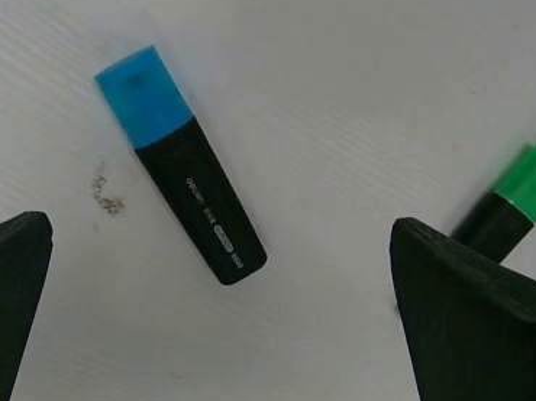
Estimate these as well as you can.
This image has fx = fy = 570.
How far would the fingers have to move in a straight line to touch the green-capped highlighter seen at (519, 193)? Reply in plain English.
Straight-line range from the fingertips to the green-capped highlighter seen at (519, 193): 6.9 in.

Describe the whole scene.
Two dark-bodied highlighters, one with a blue cap and one with a green cap, lie on a pale surface. Two dark gripper fingers show at the left and right edges, and the right one partly covers the green-capped highlighter. There is a small brownish smudge on the surface at the left.

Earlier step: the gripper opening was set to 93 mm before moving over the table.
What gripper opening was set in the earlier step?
93 mm

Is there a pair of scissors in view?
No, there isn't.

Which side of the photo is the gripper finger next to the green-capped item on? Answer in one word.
Right

